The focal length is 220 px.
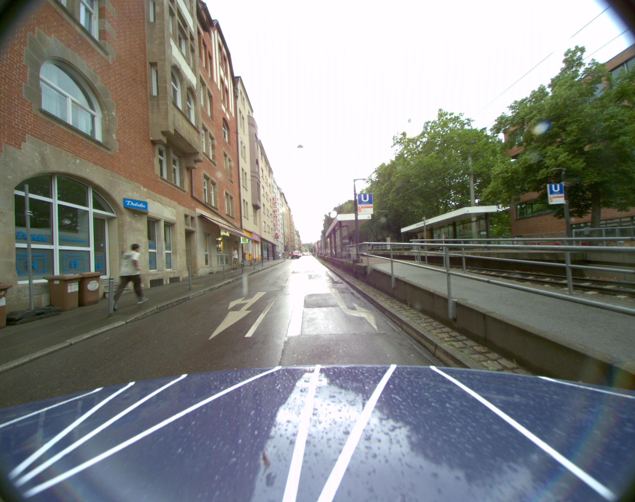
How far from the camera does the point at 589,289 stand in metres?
7.78

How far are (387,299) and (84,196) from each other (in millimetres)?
11816

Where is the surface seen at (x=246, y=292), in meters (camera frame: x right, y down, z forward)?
(-3.08, 1.65, 9.53)

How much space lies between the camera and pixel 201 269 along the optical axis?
1387cm

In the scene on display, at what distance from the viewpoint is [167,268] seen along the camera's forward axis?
11.1 metres

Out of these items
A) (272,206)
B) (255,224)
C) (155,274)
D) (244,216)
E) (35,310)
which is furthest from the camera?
(272,206)

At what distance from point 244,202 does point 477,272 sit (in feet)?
72.6

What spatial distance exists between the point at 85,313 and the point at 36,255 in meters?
1.85

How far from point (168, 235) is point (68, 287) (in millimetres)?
5859

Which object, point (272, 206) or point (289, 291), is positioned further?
point (272, 206)

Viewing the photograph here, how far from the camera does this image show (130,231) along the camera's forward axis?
845 centimetres

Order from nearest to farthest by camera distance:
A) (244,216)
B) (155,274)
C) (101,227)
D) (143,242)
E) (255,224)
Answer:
(101,227) < (143,242) < (155,274) < (244,216) < (255,224)

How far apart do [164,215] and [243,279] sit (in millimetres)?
5335

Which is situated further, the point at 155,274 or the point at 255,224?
the point at 255,224

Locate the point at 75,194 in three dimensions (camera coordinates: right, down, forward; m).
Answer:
(-9.11, -2.21, 8.34)

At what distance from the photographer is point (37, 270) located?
5740 mm

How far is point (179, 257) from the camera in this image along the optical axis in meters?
11.6

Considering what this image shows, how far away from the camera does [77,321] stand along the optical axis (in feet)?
17.5

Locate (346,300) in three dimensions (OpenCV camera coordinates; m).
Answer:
(0.93, 1.57, 7.46)

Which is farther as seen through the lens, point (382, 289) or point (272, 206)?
point (272, 206)

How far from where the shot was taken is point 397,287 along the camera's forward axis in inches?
224

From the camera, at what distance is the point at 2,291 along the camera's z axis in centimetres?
467

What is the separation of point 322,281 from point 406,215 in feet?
113
